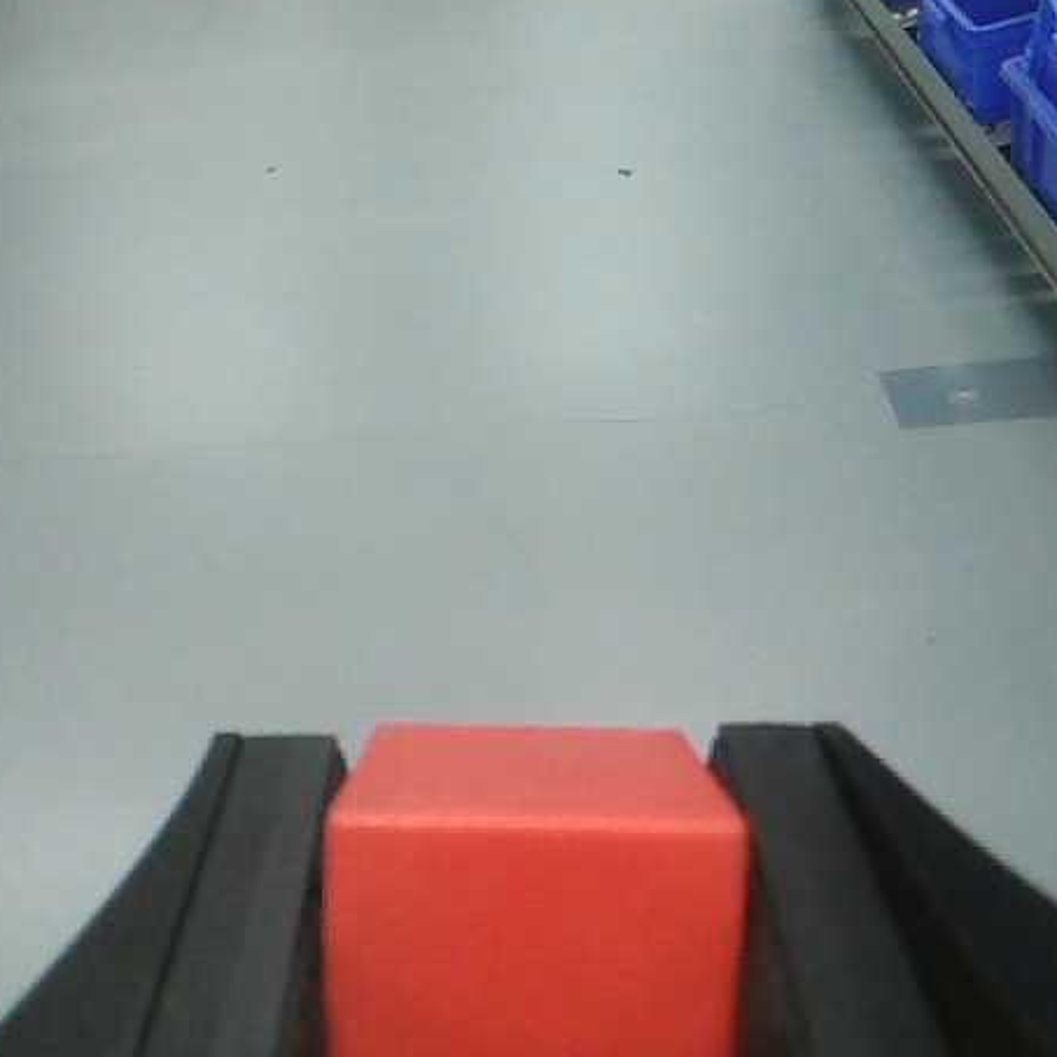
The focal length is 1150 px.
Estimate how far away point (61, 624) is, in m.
1.483
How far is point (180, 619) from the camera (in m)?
1.466
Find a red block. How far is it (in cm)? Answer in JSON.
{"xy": [537, 885], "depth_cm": 9.2}
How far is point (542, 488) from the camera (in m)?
1.576
